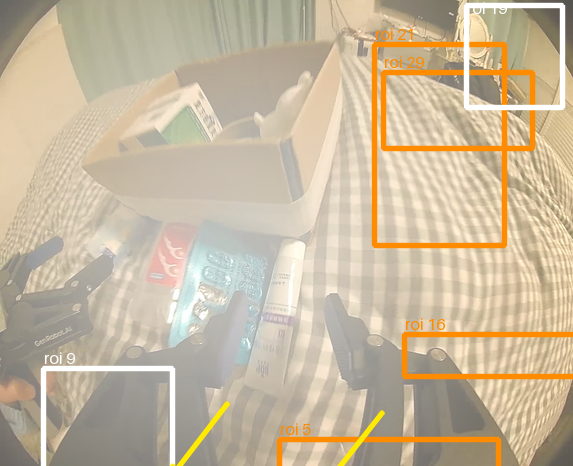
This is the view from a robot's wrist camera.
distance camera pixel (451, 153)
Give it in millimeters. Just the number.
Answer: 211
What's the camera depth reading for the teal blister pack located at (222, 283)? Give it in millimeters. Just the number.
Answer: 146
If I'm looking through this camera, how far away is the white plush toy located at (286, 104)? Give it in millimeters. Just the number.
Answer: 138
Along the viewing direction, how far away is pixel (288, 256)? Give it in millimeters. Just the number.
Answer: 162
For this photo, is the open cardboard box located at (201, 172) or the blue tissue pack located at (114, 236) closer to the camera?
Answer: open cardboard box
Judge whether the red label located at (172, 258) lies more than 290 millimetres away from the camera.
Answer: No.
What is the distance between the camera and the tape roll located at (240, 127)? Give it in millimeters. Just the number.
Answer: 218
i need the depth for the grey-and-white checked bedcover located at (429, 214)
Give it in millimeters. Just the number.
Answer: 158
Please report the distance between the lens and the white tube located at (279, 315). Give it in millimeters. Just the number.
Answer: 144
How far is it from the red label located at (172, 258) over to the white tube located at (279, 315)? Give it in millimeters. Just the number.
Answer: 84
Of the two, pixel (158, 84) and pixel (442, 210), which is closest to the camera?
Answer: pixel (442, 210)
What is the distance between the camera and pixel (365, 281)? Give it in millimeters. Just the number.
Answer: 157
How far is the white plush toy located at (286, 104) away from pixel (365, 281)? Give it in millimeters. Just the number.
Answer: 143
